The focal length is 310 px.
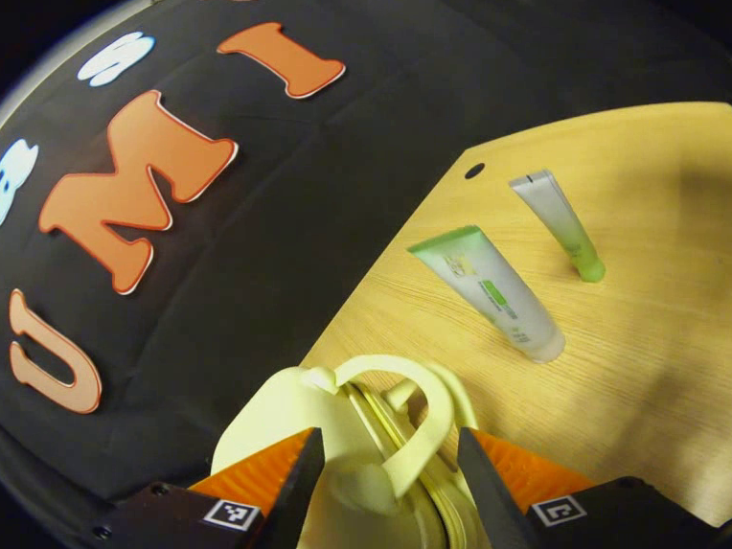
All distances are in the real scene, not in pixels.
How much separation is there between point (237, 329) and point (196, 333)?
76 mm

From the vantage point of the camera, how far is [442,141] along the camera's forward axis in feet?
1.827

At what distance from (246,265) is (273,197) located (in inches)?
5.37

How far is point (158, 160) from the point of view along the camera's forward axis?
0.373 m

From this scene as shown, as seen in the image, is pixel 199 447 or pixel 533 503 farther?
pixel 199 447

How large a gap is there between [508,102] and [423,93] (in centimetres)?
17.0

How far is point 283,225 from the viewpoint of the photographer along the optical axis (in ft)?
1.626

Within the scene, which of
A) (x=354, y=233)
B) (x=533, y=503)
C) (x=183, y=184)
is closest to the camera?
(x=533, y=503)

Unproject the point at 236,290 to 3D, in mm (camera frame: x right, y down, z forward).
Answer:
(-223, 28, 485)

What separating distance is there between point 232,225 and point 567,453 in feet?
1.753

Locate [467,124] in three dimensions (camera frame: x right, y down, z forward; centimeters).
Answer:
(19.7, -35.5, 52.6)

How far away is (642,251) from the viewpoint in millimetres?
176

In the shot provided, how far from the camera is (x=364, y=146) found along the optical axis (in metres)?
0.513

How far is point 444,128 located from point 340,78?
0.774 ft

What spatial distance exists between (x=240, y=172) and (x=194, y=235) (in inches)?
5.34

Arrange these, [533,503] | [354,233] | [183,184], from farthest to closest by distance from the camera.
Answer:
[354,233]
[183,184]
[533,503]

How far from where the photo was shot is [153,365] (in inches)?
17.36

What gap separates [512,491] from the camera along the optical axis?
6.7cm

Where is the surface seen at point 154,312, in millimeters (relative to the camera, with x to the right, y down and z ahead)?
(-363, 64, 424)

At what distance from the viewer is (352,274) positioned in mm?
566

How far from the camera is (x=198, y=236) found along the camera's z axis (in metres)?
0.439

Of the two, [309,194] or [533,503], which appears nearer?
[533,503]
